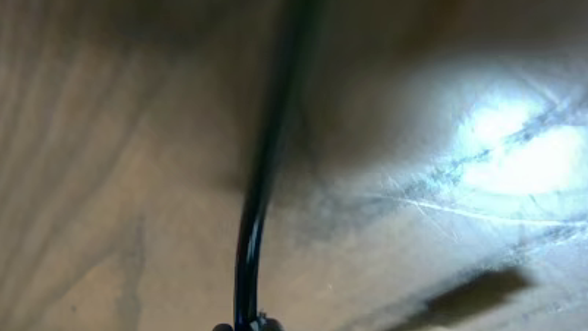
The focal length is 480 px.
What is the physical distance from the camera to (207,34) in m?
0.095

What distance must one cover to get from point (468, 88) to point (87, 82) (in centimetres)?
8.1

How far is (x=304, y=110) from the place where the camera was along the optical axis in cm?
9.9

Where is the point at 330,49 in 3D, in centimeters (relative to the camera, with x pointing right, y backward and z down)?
(0.6, -9.1, -2.1)

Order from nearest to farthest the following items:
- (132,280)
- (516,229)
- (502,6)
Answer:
(502,6)
(516,229)
(132,280)

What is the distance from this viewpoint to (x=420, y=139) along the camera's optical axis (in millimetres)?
96

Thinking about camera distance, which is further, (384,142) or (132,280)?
(132,280)

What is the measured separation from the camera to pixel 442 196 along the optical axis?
0.102 meters

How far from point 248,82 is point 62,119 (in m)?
0.052

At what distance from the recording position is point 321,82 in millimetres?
95

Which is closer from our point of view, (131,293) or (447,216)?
(447,216)

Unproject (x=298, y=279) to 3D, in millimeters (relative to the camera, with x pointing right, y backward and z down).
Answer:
(1, -126, 30)

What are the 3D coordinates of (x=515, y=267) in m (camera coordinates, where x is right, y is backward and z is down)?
(0.047, -0.107, 0.022)

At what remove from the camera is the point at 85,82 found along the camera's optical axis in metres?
0.107

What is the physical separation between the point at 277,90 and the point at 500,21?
40 mm

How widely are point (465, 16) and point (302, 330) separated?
0.307ft

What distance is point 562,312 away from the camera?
0.111 meters

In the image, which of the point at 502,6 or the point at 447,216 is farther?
the point at 447,216

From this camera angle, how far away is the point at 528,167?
0.310ft

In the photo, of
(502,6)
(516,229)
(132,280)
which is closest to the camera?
(502,6)

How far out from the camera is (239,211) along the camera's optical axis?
0.118 metres

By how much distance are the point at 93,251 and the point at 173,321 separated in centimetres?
3.6

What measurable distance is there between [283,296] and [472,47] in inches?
3.13
